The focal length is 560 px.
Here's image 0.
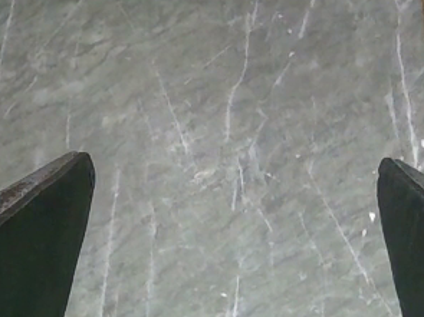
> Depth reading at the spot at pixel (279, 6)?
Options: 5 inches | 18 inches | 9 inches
18 inches
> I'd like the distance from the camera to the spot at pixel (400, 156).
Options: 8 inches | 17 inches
17 inches
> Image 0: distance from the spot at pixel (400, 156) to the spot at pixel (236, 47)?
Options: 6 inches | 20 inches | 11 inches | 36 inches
6 inches
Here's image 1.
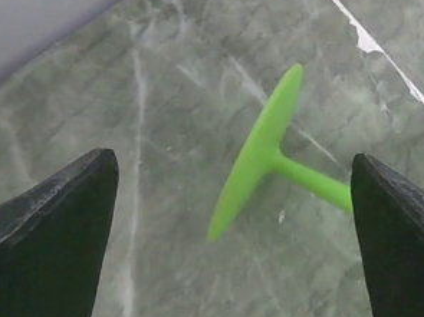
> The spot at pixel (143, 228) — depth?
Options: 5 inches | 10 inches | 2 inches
10 inches
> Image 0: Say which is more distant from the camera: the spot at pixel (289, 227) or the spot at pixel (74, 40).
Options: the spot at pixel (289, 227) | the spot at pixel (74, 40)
the spot at pixel (74, 40)
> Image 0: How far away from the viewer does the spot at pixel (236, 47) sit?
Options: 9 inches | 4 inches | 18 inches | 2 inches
18 inches
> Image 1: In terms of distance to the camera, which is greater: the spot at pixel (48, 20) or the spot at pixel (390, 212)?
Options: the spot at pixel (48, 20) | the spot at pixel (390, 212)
the spot at pixel (48, 20)
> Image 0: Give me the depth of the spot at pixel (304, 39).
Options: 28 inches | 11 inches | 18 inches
18 inches
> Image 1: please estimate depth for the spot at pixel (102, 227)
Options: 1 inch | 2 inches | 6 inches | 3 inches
6 inches
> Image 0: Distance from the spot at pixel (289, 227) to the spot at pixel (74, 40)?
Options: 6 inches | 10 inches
10 inches
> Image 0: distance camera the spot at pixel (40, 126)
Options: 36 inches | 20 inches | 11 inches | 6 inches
20 inches
